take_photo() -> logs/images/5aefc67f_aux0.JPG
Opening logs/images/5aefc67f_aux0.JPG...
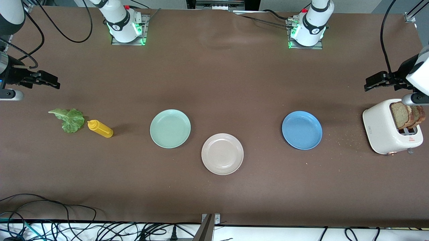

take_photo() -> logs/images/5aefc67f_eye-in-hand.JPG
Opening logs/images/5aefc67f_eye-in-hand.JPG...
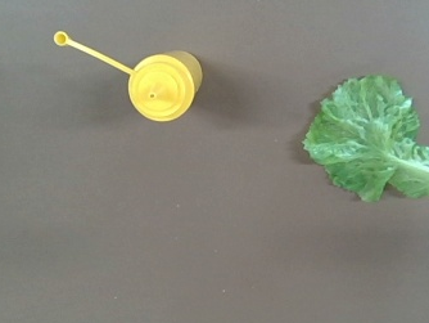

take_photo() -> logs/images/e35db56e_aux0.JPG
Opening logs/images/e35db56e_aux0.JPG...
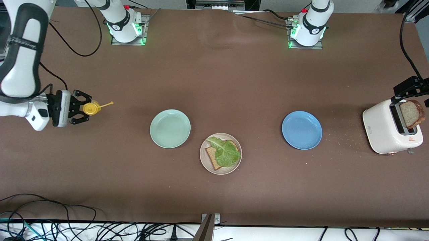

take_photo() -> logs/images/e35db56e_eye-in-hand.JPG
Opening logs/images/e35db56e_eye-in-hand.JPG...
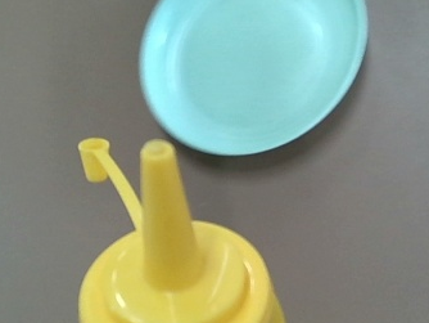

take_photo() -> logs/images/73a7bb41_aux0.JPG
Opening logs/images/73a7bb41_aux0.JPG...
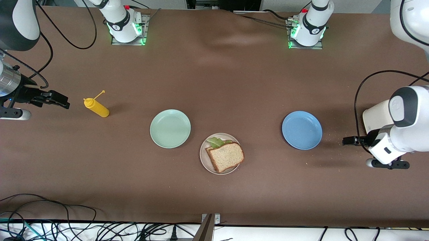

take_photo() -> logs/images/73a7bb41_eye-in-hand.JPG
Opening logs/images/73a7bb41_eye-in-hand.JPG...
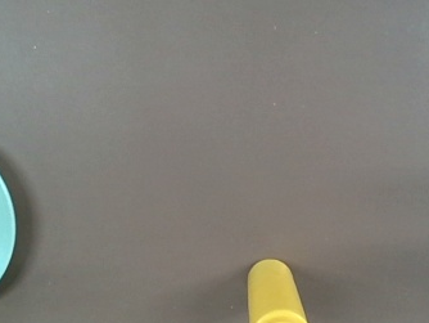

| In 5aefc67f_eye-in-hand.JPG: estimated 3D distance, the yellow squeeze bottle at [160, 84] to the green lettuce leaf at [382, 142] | 24.5 centimeters. |
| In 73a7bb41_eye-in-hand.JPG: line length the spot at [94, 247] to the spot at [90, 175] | 7.7 centimeters. |
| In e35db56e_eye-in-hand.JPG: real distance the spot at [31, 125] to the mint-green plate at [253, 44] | 25.1 centimeters. |
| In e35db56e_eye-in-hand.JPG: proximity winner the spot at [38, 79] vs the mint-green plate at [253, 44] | The mint-green plate at [253, 44]. |
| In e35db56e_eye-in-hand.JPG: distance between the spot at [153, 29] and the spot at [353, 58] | 18.9 centimeters. |
